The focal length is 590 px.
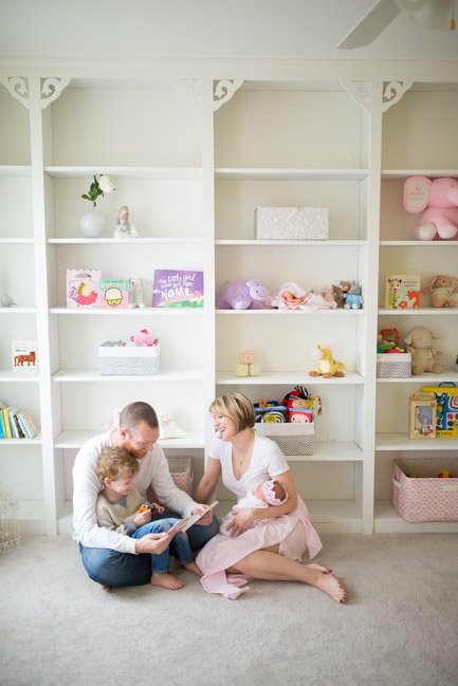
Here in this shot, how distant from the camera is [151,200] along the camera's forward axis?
3.44m

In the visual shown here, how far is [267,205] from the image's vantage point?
345 centimetres

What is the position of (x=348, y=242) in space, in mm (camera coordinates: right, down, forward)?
(646, -543, 3199)

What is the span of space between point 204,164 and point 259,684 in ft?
7.84

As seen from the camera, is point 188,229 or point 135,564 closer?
point 135,564

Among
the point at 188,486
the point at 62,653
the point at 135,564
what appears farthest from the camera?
the point at 188,486

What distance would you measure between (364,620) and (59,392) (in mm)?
2047

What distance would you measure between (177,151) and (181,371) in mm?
1266

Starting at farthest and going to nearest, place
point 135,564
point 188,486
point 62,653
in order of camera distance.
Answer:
point 188,486 → point 135,564 → point 62,653

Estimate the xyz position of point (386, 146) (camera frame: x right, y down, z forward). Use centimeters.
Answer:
(91, -114, 342)

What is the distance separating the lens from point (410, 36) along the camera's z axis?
2.73 metres

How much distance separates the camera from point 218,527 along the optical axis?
121 inches

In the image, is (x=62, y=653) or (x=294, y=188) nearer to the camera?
(x=62, y=653)

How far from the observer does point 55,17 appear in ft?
8.35

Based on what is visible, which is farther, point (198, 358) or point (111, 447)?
point (198, 358)

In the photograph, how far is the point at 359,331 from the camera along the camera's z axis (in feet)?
11.5

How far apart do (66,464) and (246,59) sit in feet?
8.17

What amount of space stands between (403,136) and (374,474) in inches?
79.0

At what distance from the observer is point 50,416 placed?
324 centimetres

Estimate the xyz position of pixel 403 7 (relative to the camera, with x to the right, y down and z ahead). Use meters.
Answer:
(0.49, -0.94, 1.66)

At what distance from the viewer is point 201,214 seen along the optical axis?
3455mm

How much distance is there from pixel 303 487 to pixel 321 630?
127 centimetres

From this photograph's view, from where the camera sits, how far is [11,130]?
3.36m
